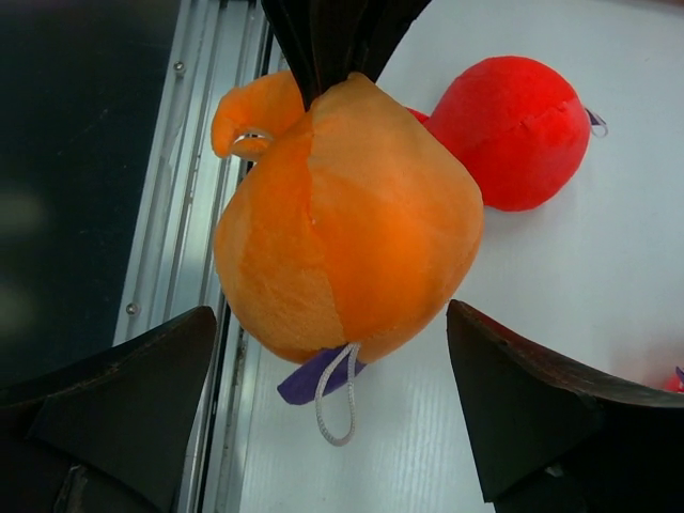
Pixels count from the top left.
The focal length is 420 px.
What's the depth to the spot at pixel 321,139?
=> 153 millimetres
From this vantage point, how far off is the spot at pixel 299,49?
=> 181 millimetres
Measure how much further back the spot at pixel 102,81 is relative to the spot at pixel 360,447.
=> 70 millimetres
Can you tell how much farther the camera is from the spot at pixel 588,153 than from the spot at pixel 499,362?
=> 289 millimetres
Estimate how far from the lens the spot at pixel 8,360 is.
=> 367 millimetres
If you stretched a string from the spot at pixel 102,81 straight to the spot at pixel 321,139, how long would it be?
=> 376 millimetres
